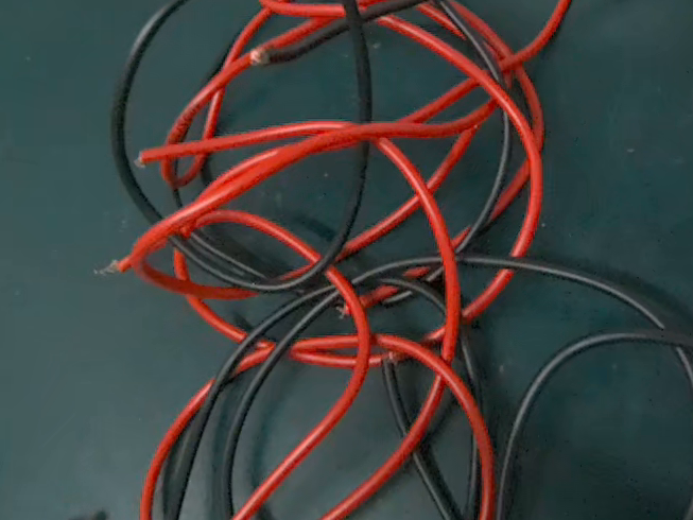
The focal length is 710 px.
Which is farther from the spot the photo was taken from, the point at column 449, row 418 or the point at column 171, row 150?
the point at column 171, row 150
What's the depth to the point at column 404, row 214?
around 20.9cm
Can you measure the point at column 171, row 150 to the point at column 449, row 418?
around 11.1cm
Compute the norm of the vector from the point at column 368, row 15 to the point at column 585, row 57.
around 7.1cm
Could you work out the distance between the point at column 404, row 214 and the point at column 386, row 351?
around 3.8cm
